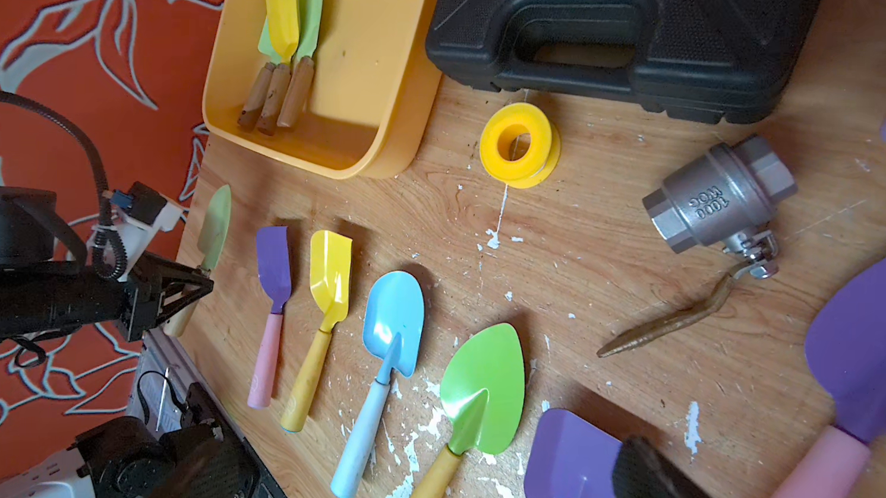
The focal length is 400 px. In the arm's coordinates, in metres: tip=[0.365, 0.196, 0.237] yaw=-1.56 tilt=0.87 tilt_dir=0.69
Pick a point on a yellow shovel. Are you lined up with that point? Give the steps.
Yellow shovel: at (328, 244)
Going straight down, the gripper lands at: (622, 363)
Offset right in the image ≈ -0.279 m
Offset up in the image ≈ 0.094 m
Image right, in the arm's axes = (cos(yaw), sin(yaw)) = (cos(-1.56), sin(-1.56)) = (0.011, -1.000)
Image up, in the arm's axes = (-sin(yaw), cos(yaw)) = (1.000, 0.011)
Move = offset right × image right + offset up × image up = -0.279 × (0.011, -1.000) + 0.094 × (1.000, 0.011) = (0.091, 0.280) m
Target = tip + move = (0.365, 0.196) + (0.091, 0.280) = (0.456, 0.476) m
Length of the move = √(0.091² + 0.280²) = 0.294 m
Lined up (within 0.02 m)? 0.294 ≥ 0.02, so no
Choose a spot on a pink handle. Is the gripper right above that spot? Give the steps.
Pink handle: at (268, 348)
Going straight down, the gripper lands at: (622, 363)
Offset right in the image ≈ -0.388 m
Offset up in the image ≈ -0.016 m (measured parallel to the ground, though from here the point appears above the landing spot)
Image right, in the arm's axes = (cos(yaw), sin(yaw)) = (cos(-1.56), sin(-1.56)) = (0.011, -1.000)
Image up, in the arm's axes = (-sin(yaw), cos(yaw)) = (1.000, 0.011)
Move = offset right × image right + offset up × image up = -0.388 × (0.011, -1.000) + (-0.016) × (1.000, 0.011) = (-0.020, 0.388) m
Target = tip + move = (0.365, 0.196) + (-0.020, 0.388) = (0.345, 0.584) m
Length of the move = √((-0.020)² + 0.388²) = 0.389 m
Lined up (within 0.02 m)? 0.389 ≥ 0.02, so no
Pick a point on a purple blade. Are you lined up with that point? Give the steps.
Purple blade: at (273, 254)
Going straight down, the gripper lands at: (622, 363)
Offset right in the image ≈ -0.388 m
Offset up in the image ≈ 0.091 m
Image right, in the arm's axes = (cos(yaw), sin(yaw)) = (cos(-1.56), sin(-1.56)) = (0.011, -1.000)
Image up, in the arm's axes = (-sin(yaw), cos(yaw)) = (1.000, 0.011)
Move = offset right × image right + offset up × image up = -0.388 × (0.011, -1.000) + 0.091 × (1.000, 0.011) = (0.087, 0.389) m
Target = tip + move = (0.365, 0.196) + (0.087, 0.389) = (0.452, 0.585) m
Length of the move = √(0.087² + 0.389²) = 0.399 m
Lined up (within 0.02 m)? 0.399 ≥ 0.02, so no
